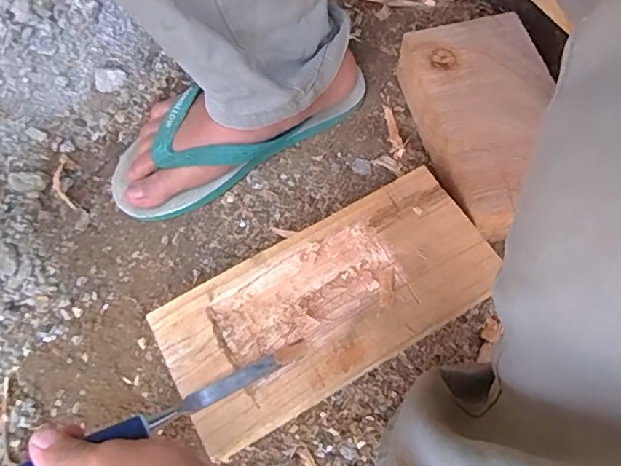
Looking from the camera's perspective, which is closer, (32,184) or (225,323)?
(225,323)

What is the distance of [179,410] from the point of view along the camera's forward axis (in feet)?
1.123

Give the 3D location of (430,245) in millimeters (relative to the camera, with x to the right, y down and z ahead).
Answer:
(97, 10, 411)

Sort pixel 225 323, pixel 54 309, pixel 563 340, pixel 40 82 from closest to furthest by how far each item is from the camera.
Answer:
1. pixel 563 340
2. pixel 225 323
3. pixel 54 309
4. pixel 40 82

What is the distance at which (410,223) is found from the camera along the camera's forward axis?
1.373 feet

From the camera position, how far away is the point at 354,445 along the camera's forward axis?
1.383 ft

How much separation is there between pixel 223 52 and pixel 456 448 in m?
0.306

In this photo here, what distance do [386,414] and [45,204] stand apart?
0.361m

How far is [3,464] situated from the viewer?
0.443 metres

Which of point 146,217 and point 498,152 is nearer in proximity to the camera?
point 498,152

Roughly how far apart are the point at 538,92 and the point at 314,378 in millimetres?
313

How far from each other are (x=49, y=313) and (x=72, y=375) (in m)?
0.057

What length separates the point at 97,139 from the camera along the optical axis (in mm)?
531

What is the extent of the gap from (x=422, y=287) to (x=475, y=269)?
0.148 feet

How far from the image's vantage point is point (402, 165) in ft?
1.606

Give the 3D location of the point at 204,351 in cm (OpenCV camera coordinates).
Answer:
(-7.9, 8.8, 39.6)

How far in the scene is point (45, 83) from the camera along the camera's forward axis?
21.59 inches

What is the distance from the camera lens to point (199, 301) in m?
0.410

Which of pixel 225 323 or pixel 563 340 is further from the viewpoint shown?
pixel 225 323

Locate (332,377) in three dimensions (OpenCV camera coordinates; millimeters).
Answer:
(17, 105, 382)

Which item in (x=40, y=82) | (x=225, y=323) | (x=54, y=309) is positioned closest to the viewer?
(x=225, y=323)

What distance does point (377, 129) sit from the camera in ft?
1.685

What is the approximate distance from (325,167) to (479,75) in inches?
6.60
